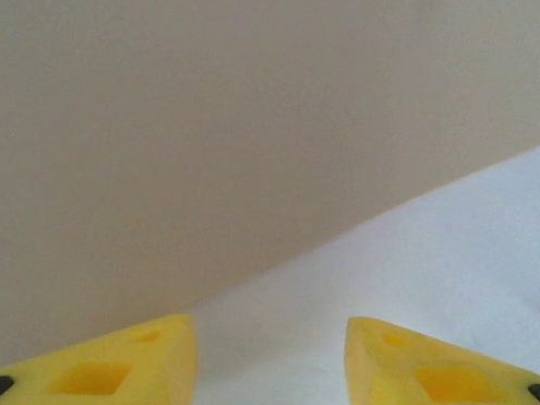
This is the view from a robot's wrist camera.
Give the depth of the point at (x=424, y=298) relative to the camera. 11.9 cm.
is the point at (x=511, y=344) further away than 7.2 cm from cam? Yep.
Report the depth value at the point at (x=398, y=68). 11.0 cm.
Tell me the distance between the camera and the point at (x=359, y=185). 10.9 cm.
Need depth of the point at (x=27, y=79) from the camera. 8.5 cm.
